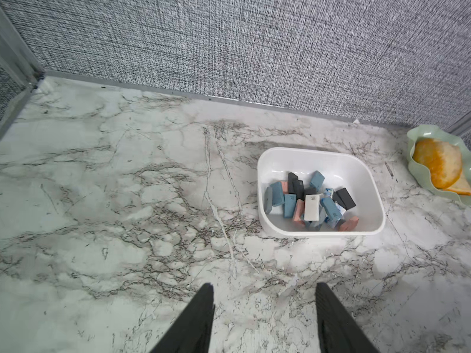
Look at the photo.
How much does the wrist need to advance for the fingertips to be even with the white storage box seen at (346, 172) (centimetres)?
~33.6 centimetres
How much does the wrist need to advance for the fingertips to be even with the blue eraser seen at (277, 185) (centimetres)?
~28.4 centimetres
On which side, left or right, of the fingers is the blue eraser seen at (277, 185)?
right
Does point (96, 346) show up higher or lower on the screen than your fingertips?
lower
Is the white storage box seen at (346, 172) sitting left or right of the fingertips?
right
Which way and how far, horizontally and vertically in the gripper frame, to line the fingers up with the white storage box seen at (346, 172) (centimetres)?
18.9 centimetres to the right, 9.6 centimetres down
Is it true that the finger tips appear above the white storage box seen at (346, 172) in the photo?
no
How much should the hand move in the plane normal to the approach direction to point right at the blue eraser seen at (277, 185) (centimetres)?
3.3 centimetres to the right, 10.0 centimetres down
